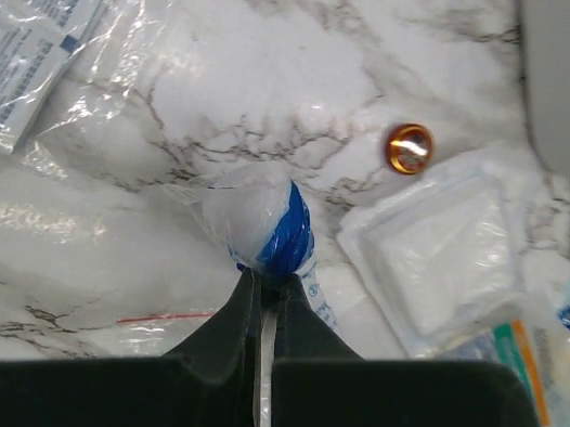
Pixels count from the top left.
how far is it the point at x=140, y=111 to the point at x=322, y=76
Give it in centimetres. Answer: 8.5 centimetres
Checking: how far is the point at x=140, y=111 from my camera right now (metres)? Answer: 0.187 metres
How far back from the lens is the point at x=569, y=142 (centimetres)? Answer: 21.2 centimetres
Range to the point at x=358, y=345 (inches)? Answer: 9.5 inches
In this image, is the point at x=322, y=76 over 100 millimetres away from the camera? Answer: yes
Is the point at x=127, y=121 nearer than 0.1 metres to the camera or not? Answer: no
